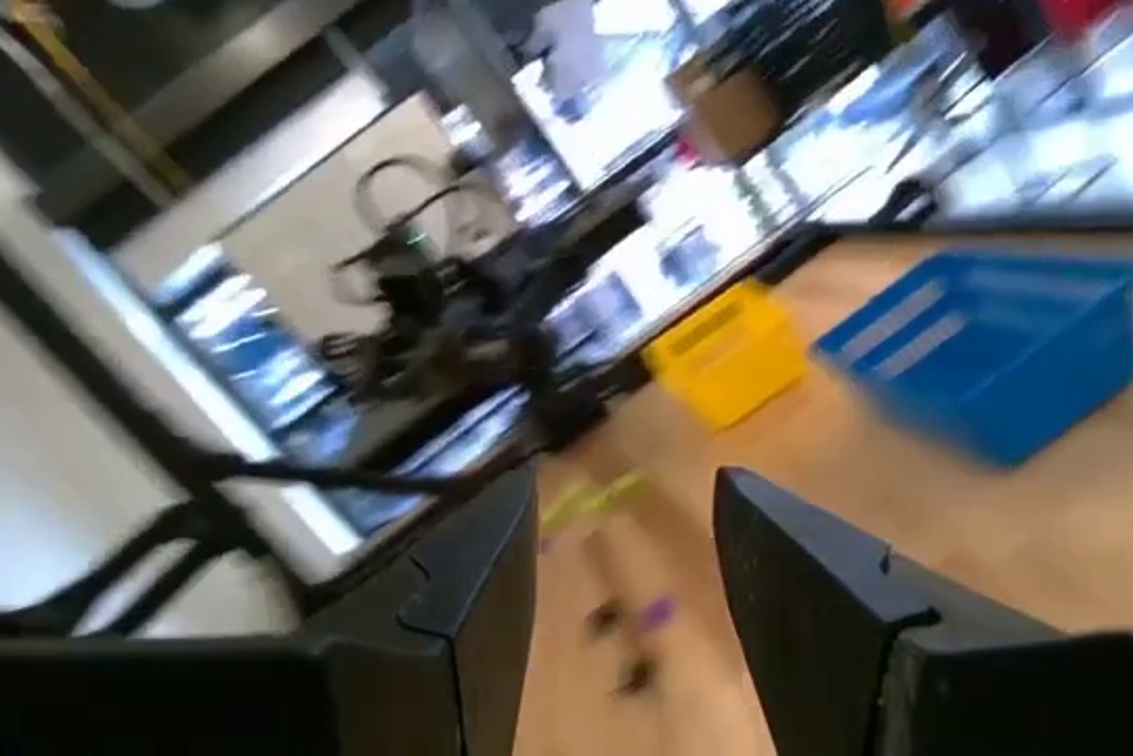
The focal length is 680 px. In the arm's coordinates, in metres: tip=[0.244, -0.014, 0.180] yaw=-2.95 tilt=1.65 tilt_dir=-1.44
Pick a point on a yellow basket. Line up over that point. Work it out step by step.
Yellow basket: at (729, 358)
Going straight down, the gripper lands: below the picture
Offset right in the picture ≈ 0.049 m
Offset up in the picture ≈ 0.424 m
Picture right, in the arm's axes = (cos(yaw), sin(yaw)) = (cos(-2.95), sin(-2.95)) = (-0.982, -0.190)
Picture up, in the arm's axes = (-sin(yaw), cos(yaw)) = (0.190, -0.982)
Move = offset right × picture right + offset up × picture up = 0.049 × (-0.982, -0.190) + 0.424 × (0.190, -0.982) = (0.032, -0.426) m
New position = tip + move = (0.244, -0.014) + (0.032, -0.426) = (0.276, -0.440) m
Length of the move = √(0.032² + (-0.426)²) = 0.427 m
Lined up already (within 0.02 m)? 0.427 ≥ 0.02, so no
